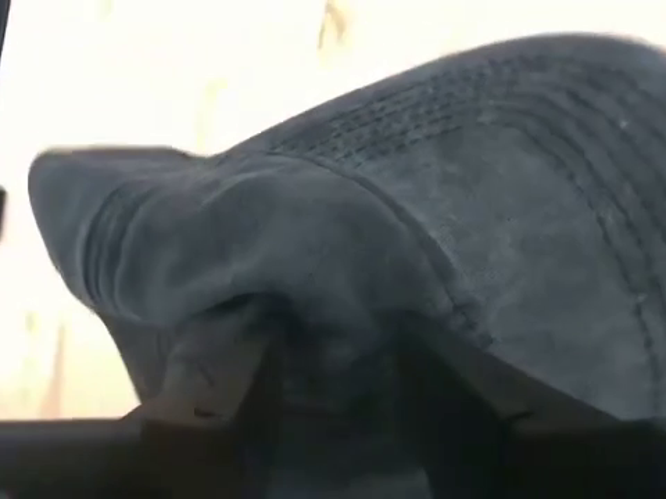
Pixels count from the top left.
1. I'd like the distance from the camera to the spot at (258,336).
86 mm
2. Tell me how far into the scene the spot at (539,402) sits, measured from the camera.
66 mm
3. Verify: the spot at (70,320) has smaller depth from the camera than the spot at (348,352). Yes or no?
no
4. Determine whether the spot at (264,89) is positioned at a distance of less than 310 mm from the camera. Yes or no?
yes
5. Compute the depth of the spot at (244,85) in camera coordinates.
173 mm
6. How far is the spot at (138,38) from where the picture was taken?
184 mm
